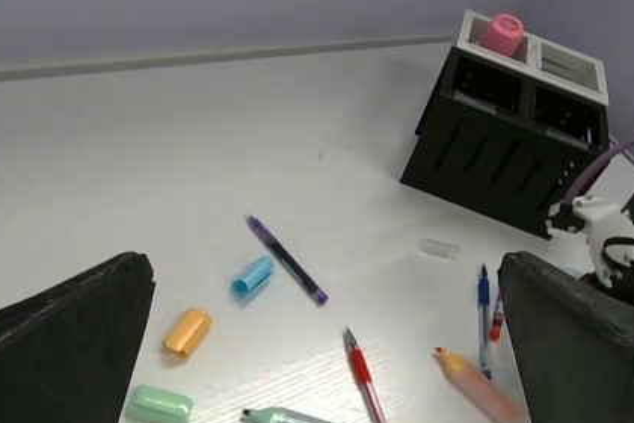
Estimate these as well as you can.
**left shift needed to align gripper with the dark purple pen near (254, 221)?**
yes

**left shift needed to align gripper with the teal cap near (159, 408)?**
yes

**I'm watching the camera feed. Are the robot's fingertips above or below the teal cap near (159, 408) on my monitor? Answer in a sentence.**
The robot's fingertips appear above the teal cap near (159, 408) in the picture.

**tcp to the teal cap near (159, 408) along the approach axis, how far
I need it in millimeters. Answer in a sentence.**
The approach depth from the fingertips to the teal cap near (159, 408) is about 67 mm.

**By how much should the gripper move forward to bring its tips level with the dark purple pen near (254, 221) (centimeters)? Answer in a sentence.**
For the fingertips to be even with the dark purple pen near (254, 221), the arm must advance 26.3 cm.

